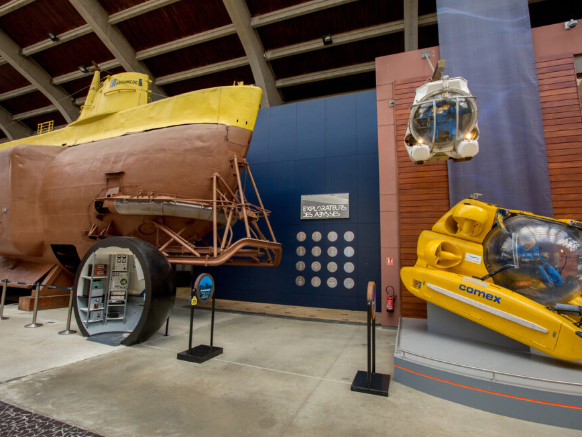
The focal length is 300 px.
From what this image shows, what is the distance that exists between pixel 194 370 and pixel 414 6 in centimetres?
1531

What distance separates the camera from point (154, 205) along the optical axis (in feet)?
22.3

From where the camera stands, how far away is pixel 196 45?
51.9 ft

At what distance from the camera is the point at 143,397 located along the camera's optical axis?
3.30m

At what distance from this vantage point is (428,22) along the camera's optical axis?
44.7 feet

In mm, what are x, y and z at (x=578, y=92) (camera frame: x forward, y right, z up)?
(6425, 6185, 2695)

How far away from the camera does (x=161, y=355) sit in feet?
15.6

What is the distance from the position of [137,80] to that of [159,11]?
7948 millimetres

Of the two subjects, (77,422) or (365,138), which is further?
(365,138)

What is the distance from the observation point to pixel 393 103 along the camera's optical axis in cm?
731

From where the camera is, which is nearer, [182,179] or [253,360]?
[253,360]

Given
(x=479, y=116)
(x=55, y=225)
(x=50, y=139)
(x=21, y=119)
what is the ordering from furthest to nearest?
(x=21, y=119) → (x=50, y=139) → (x=55, y=225) → (x=479, y=116)

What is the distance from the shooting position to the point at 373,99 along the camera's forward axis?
9.62 meters

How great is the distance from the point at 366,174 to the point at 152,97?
52.6ft

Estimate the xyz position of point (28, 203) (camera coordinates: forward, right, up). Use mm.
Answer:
(8049, -7119, 401)

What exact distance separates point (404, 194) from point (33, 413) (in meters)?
6.93

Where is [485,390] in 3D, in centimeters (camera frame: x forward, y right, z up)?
(313, 203, -179)

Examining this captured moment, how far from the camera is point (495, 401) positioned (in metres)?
3.07

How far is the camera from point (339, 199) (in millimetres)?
9567

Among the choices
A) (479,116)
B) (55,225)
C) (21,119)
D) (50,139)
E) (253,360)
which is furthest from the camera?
(21,119)

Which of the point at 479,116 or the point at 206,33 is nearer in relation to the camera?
the point at 479,116

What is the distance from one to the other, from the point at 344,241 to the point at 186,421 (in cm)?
716

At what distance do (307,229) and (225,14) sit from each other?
38.5 feet
